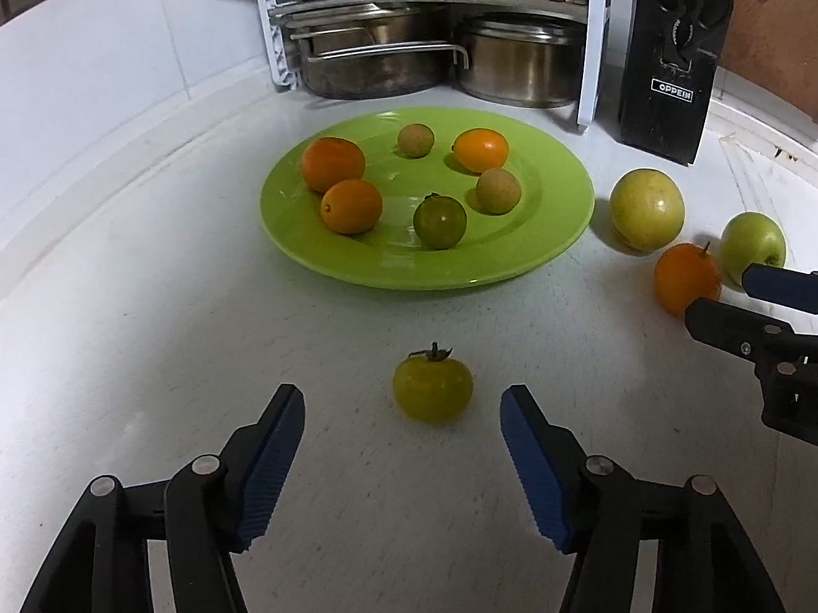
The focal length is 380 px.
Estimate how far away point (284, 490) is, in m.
0.129
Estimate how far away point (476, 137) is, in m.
0.243
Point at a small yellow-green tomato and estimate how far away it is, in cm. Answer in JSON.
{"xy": [433, 383], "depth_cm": 13.3}
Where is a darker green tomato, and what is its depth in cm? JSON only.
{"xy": [440, 222], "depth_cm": 19.3}
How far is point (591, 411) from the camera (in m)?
0.142
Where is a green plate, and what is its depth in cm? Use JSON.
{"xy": [562, 219], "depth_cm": 20.3}
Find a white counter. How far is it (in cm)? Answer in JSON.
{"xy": [95, 368], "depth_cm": 17.0}
